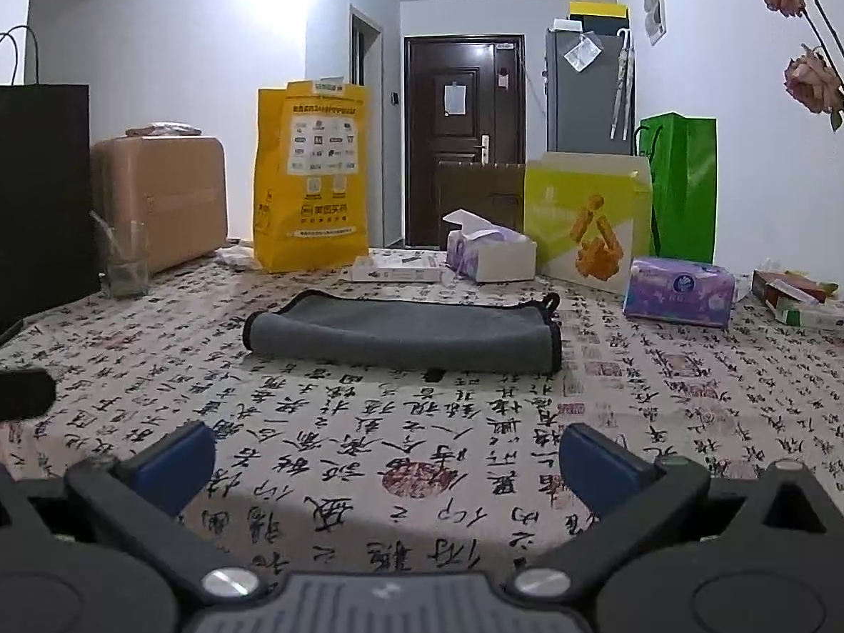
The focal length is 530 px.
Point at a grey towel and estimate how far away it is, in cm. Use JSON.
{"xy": [318, 326], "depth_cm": 48.9}
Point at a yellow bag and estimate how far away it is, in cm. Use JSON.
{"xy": [310, 207], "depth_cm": 82.7}
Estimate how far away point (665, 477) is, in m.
0.080
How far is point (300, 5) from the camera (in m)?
2.884
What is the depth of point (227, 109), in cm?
315.0
